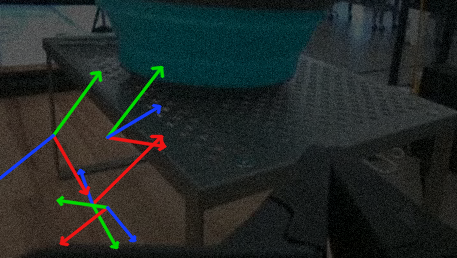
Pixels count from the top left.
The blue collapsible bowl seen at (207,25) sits 16.3 centimetres from the gripper's fingertips.
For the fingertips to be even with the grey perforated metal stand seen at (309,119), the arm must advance 16.2 centimetres.
